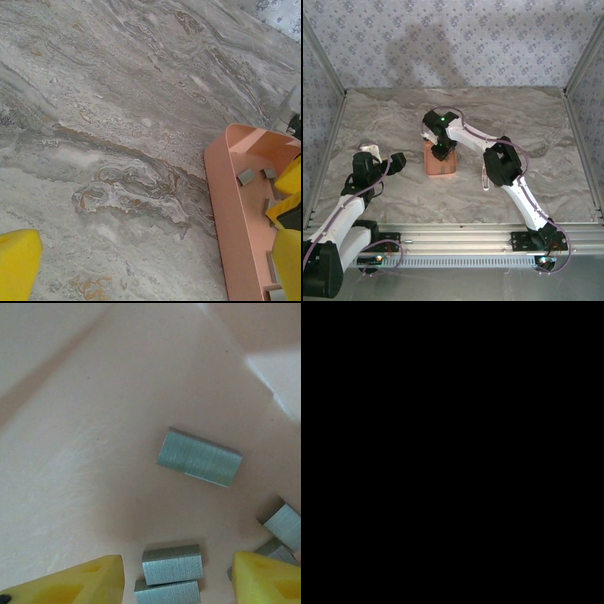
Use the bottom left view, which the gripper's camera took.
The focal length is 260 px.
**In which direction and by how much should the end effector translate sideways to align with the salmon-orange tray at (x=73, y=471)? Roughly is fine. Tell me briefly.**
Just about 4 cm left.

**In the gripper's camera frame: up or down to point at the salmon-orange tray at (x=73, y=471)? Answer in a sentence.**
Go up to aim at the salmon-orange tray at (x=73, y=471).

